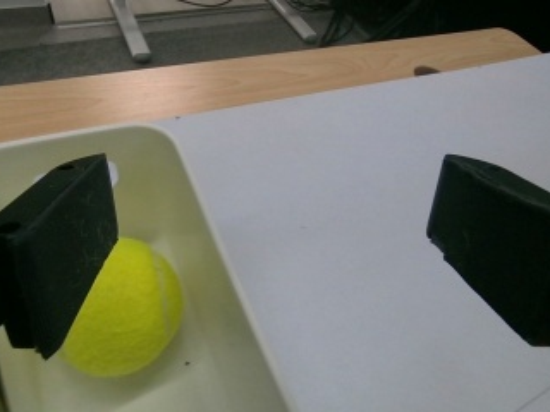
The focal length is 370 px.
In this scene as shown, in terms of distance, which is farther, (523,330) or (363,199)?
(363,199)

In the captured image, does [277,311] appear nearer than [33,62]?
Yes

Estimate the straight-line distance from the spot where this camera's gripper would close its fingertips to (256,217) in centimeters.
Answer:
17.0

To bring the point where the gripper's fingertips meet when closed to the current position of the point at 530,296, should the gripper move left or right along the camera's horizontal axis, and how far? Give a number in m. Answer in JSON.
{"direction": "right", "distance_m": 0.050}

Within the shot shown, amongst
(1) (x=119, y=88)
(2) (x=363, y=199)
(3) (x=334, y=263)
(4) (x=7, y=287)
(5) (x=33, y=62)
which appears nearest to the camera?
(4) (x=7, y=287)

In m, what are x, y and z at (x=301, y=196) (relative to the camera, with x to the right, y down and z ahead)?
(0.021, -0.007, 0.299)

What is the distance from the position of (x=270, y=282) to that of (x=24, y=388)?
146mm

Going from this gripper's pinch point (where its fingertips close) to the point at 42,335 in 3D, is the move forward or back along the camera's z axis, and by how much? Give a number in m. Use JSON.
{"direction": "back", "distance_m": 0.041}

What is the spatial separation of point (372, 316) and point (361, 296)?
0.049ft

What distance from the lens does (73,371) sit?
0.637 feet

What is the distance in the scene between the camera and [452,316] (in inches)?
10.42

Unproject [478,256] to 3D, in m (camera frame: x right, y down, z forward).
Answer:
(0.044, 0.011, 0.084)

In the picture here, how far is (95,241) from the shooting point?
0.085 metres

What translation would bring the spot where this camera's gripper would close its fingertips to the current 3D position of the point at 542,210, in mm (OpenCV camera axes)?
(51, 5, -37)

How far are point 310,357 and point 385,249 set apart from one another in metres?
0.105

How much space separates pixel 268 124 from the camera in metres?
0.341

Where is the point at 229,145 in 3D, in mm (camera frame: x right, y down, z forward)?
(-39, -52, 315)

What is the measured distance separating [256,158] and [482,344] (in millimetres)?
210

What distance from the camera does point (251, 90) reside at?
0.403 m

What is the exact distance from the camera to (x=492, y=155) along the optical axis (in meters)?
0.388

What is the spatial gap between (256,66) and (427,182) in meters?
0.228

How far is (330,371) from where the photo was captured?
223mm

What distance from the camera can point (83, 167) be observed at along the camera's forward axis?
3.26 inches

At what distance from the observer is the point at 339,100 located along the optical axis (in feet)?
1.270

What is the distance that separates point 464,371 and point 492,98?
34.3 centimetres

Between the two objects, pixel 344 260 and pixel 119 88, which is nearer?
pixel 344 260

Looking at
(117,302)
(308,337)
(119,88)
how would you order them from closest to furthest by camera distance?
(117,302)
(308,337)
(119,88)
